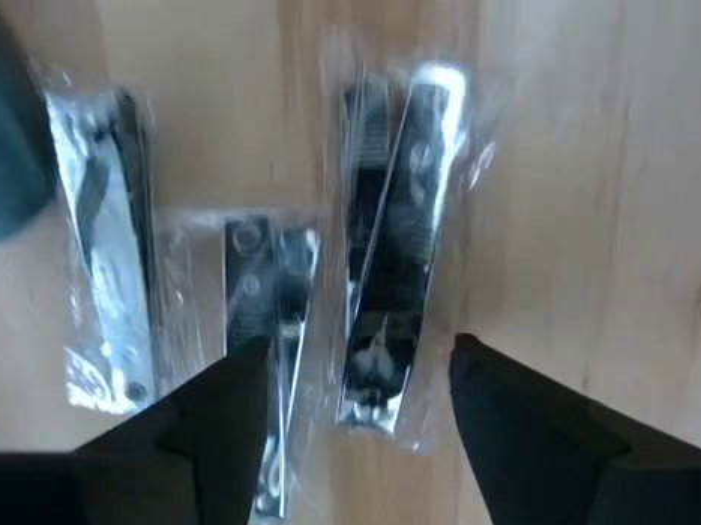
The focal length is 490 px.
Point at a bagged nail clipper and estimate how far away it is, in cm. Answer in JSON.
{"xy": [413, 105], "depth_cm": 9.9}
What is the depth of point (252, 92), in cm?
10.4
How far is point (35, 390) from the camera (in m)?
0.137
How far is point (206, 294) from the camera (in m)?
0.121
